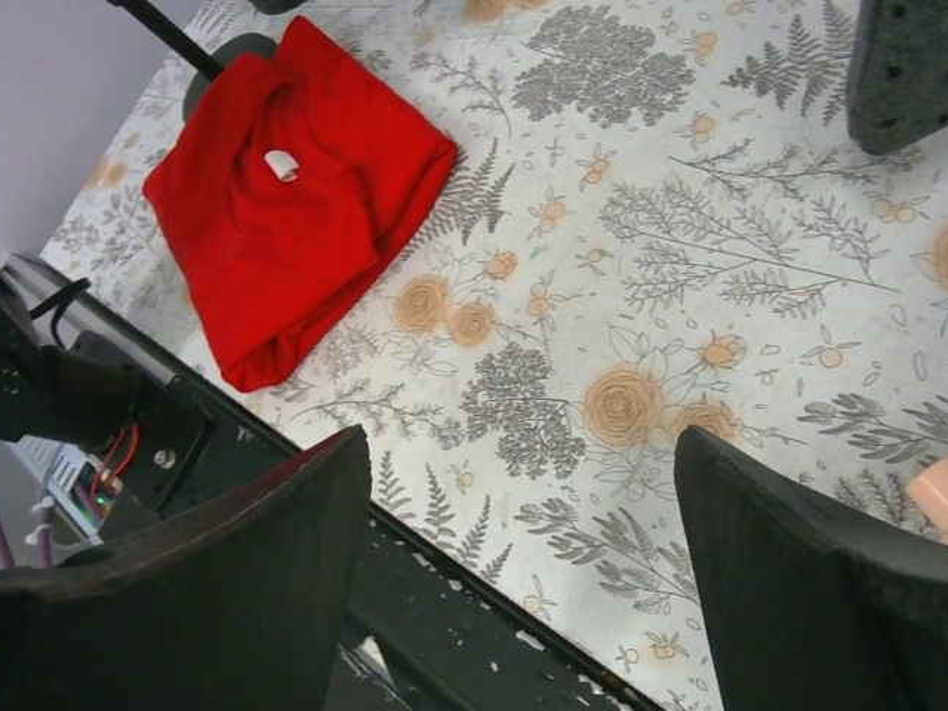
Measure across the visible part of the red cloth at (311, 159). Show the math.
Real size ≈ 20.4 cm
Edges: (193, 300), (379, 81)
Apparent size = √((379 − 193)² + (300 − 81)²) = 287 px
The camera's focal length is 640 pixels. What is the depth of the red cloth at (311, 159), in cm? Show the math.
Distance = focal length × real size / apparent size = 640 × 20.4 / 287 = 45.5 cm
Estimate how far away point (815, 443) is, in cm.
27.6
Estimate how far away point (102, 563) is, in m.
0.073
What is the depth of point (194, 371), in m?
0.465
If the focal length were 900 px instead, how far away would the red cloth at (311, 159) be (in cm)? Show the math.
Distance = focal length × real size / apparent size = 900 × 20.4 / 287 = 64.0 cm
